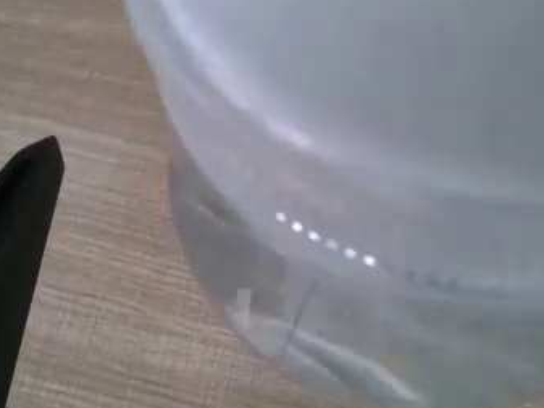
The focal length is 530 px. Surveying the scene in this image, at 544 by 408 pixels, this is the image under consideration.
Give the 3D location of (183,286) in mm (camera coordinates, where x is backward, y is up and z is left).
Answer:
(-228, -36, 39)

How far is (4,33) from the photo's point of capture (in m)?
0.266

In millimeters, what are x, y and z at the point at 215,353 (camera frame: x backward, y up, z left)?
(-221, -62, 24)

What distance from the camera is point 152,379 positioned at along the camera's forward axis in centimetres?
21.7

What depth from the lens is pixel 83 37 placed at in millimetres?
266

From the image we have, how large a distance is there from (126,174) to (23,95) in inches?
2.82

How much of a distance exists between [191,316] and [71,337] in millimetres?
52

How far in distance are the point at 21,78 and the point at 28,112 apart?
0.068 feet

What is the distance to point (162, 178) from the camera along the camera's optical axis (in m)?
0.243

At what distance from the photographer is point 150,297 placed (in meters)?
0.227

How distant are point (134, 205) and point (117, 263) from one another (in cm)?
2.8

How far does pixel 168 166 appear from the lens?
0.241m

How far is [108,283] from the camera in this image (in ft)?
0.748

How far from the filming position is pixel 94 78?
0.258 m

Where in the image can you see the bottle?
(417, 133)
